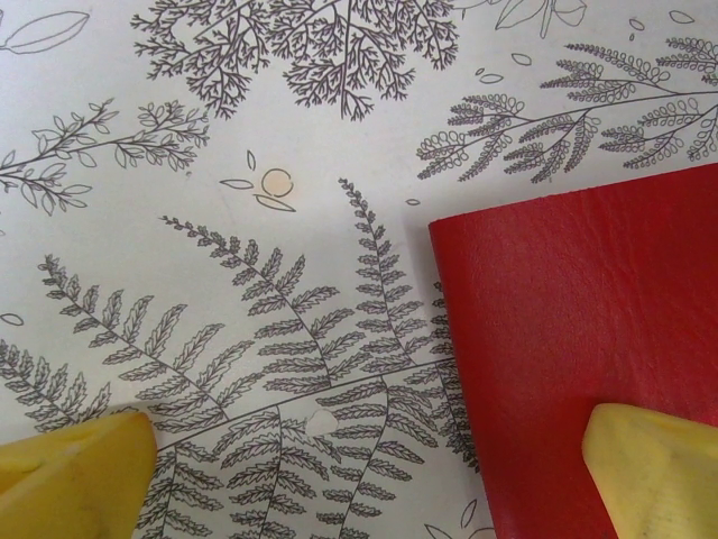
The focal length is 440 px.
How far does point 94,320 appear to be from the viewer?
0.100 metres

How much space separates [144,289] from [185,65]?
5.6 centimetres

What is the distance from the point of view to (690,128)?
116 millimetres

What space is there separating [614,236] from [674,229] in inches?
0.55

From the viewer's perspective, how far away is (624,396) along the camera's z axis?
9.3cm

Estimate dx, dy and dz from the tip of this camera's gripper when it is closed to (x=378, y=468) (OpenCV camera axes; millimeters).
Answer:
(2, 12, 8)

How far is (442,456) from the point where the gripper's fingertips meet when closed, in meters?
0.021

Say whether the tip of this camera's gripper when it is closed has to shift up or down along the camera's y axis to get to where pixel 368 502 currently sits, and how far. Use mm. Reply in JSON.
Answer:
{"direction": "down", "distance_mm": 19}

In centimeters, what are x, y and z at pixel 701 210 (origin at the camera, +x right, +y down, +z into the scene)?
(7.6, -1.3, 9.6)

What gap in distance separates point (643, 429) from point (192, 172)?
10.9 cm

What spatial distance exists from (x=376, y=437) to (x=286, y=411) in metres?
0.022

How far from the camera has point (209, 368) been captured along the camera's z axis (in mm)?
101

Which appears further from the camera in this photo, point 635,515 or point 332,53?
point 332,53

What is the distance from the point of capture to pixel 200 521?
97mm

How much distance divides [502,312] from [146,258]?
8.3 cm

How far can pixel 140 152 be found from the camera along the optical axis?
4.14 inches

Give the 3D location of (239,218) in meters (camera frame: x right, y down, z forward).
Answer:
(-0.030, -0.012, 0.105)

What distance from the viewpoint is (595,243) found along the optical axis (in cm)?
9.5

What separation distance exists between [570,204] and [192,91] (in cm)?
9.4

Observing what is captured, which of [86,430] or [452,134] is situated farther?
[452,134]

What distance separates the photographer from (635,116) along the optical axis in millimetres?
115

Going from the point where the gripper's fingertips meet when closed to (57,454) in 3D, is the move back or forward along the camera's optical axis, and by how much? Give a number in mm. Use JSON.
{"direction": "back", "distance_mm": 21}

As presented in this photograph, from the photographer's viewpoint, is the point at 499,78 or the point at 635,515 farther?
the point at 499,78

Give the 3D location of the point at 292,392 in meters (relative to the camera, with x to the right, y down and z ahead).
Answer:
(-0.016, 0.028, 0.102)

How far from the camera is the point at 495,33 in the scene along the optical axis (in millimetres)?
115
